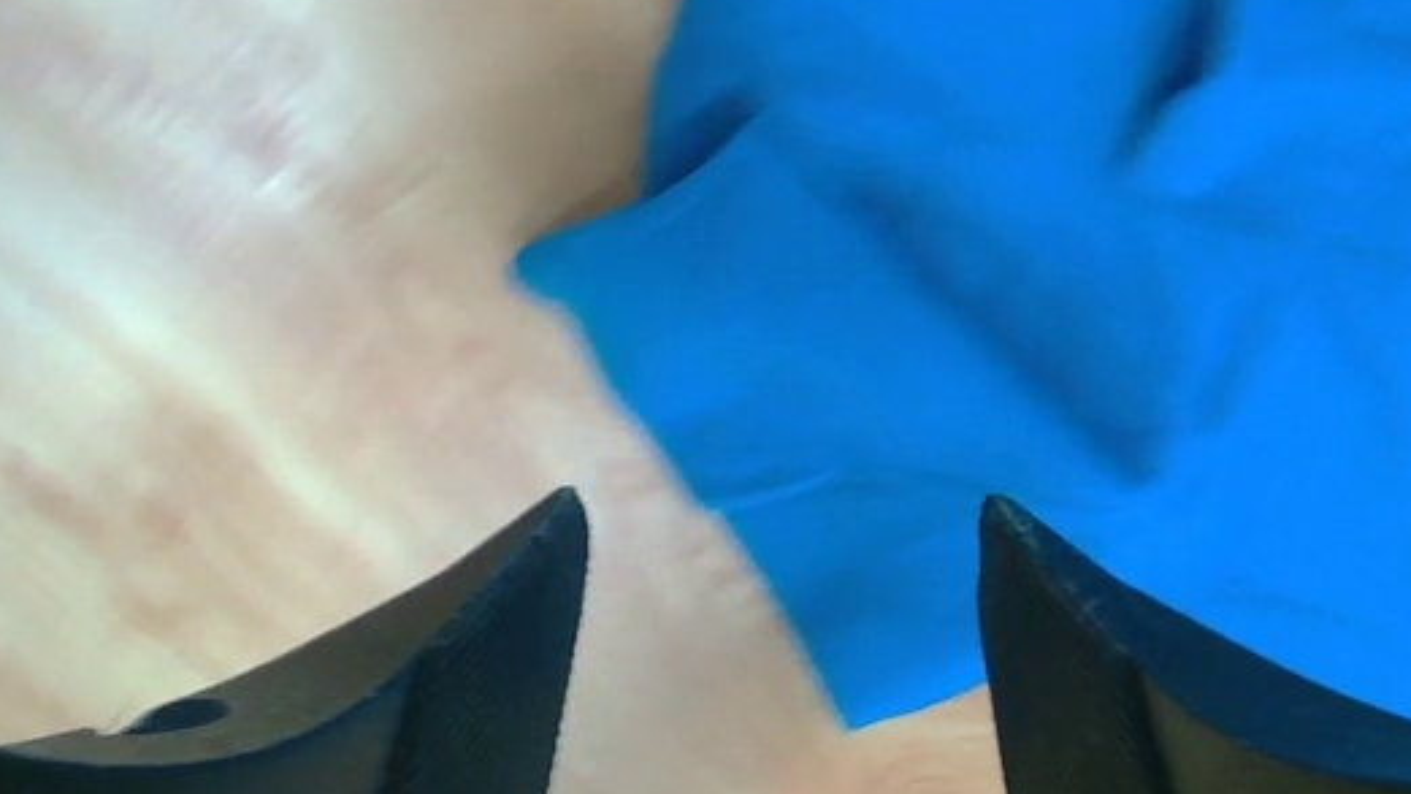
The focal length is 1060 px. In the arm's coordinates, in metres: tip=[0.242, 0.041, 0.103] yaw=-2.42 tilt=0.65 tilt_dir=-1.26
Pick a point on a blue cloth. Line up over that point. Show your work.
Blue cloth: pixel (1144, 120)
Spot straight below the gripper: (671, 378)
Error right in the image ≈ 0.115 m
Error up in the image ≈ 0.052 m
Image right, in the arm's axes = (cos(yaw), sin(yaw)) = (cos(-2.42), sin(-2.42)) = (-0.751, -0.661)
Image up, in the arm's axes = (-sin(yaw), cos(yaw)) = (0.661, -0.751)
Move = error right × image right + error up × image up = 0.115 × (-0.751, -0.661) + 0.052 × (0.661, -0.751) = (-0.052, -0.115) m
New position = tip + move = (0.242, 0.041) + (-0.052, -0.115) = (0.190, -0.074) m
Distance to move = √((-0.052)² + (-0.115)²) = 0.126 m
Lined up already (within 0.02 m)? 0.126 ≥ 0.02, so no
